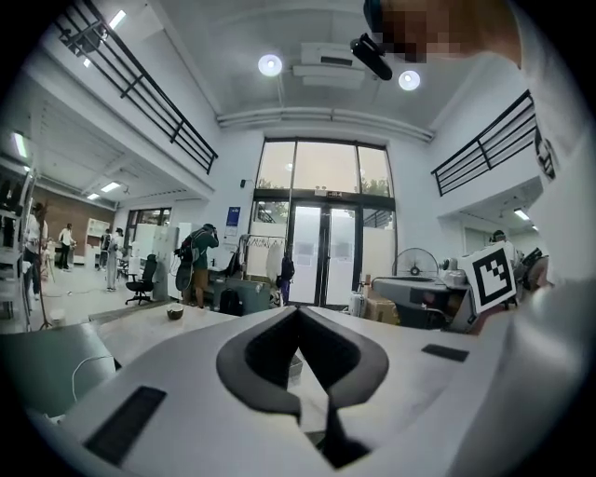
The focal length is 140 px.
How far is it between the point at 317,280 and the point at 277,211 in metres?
1.84

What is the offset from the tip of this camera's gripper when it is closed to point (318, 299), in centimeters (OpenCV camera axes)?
(47.6, 129.7, 282.2)

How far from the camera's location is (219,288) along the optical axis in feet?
7.62

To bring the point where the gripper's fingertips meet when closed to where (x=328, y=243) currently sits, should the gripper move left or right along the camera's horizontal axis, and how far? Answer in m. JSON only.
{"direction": "right", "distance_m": 0.710}

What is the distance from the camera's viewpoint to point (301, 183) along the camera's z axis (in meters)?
3.31

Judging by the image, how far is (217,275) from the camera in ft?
8.28

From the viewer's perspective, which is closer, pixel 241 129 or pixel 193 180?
pixel 193 180

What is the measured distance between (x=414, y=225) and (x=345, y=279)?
6.837 feet

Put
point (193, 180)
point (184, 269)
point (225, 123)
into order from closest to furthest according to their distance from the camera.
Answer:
point (184, 269) < point (193, 180) < point (225, 123)

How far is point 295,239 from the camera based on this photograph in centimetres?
313.8

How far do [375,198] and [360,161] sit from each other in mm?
1155

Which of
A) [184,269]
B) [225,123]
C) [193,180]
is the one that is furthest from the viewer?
[225,123]

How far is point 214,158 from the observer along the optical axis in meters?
3.21

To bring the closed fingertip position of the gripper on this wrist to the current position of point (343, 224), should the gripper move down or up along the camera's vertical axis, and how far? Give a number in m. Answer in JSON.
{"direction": "up", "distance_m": 0.360}

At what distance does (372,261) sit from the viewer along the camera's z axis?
299.1 centimetres

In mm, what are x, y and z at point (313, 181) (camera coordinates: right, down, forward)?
(426, -1409, 3307)

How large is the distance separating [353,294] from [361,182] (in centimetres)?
268.1

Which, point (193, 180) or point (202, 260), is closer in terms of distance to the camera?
point (202, 260)

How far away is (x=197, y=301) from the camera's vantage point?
6.608 ft

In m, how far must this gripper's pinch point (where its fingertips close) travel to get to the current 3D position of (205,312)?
1.03

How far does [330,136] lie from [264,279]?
13.694 feet

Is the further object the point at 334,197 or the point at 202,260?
the point at 334,197

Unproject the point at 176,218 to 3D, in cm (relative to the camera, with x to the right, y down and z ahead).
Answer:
(-319.3, -53.1, 308.0)

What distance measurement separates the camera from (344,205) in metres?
3.19

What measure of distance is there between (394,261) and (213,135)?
565.8 centimetres

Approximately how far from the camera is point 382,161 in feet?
10.98

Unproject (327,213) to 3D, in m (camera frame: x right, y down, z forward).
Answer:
(0.723, -0.568, 3.180)
